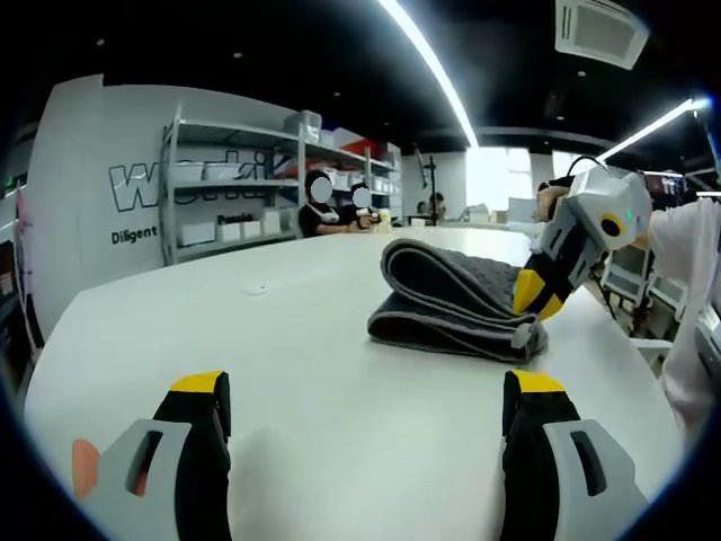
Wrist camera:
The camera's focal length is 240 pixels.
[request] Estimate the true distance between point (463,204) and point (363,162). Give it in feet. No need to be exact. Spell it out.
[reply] nine feet
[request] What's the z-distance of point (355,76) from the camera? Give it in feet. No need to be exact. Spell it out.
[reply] eight feet
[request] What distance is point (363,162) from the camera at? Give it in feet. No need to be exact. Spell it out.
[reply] twelve feet
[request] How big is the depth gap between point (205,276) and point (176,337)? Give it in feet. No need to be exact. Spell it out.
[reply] one foot
